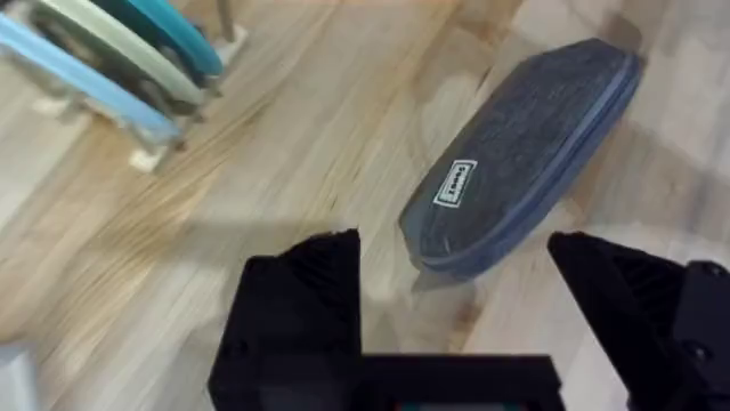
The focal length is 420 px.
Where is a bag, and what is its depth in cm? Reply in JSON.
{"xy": [525, 148], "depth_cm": 27.5}
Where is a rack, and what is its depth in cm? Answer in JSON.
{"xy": [148, 158], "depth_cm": 27.6}
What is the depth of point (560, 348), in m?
0.34
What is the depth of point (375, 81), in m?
0.34
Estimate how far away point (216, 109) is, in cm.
30.6
